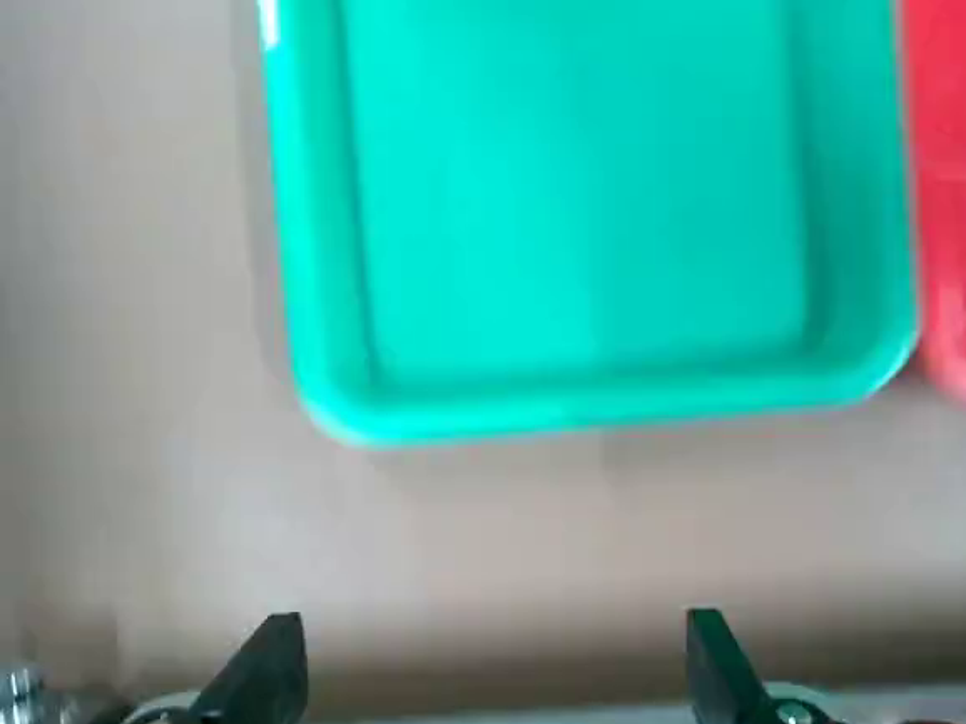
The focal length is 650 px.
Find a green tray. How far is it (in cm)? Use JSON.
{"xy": [592, 204], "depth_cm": 30.1}
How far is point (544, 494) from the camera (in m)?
0.31
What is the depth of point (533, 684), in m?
0.31
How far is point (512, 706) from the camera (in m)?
0.31
